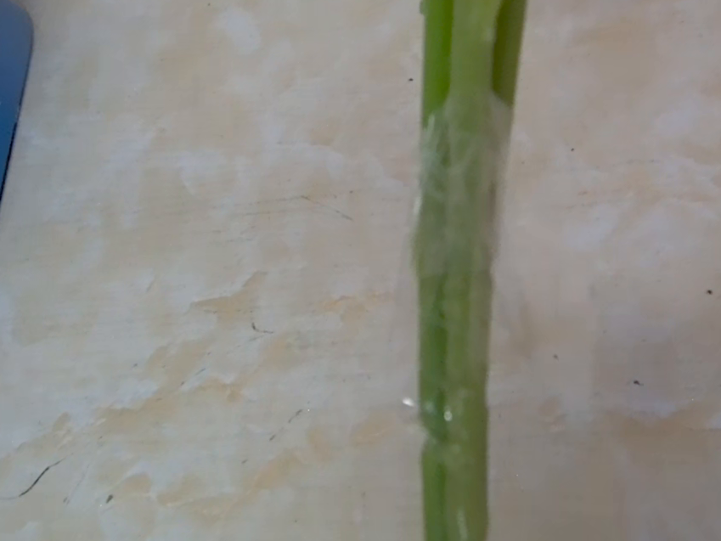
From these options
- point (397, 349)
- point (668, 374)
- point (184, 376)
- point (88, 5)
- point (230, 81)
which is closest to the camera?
point (668, 374)

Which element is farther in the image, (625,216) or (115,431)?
(115,431)

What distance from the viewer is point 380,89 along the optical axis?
0.723 ft

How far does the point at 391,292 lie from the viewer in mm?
195

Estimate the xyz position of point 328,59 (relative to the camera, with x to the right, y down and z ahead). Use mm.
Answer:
(-11, -78, 232)

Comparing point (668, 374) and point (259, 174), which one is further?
point (259, 174)

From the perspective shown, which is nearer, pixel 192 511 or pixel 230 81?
pixel 192 511

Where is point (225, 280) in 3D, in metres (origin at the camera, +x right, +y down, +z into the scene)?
(-0.046, 0.003, 0.216)

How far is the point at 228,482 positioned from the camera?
0.194 metres

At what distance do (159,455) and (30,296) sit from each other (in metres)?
0.082

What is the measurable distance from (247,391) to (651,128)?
0.528ft

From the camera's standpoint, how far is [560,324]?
0.569 feet

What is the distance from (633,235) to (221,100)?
0.544 feet

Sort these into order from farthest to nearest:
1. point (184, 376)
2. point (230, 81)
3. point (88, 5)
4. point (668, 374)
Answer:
point (88, 5) → point (230, 81) → point (184, 376) → point (668, 374)

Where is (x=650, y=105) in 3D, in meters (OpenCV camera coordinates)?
(0.101, -0.054, 0.185)

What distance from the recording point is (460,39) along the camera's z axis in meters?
0.065

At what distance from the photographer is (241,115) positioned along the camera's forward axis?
23.6cm

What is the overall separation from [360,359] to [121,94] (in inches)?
5.93

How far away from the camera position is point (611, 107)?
0.621ft

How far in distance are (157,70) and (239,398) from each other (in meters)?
0.136

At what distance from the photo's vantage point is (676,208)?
17.2 cm

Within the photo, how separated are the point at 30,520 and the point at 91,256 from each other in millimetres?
87

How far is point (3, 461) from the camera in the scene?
22.1 cm
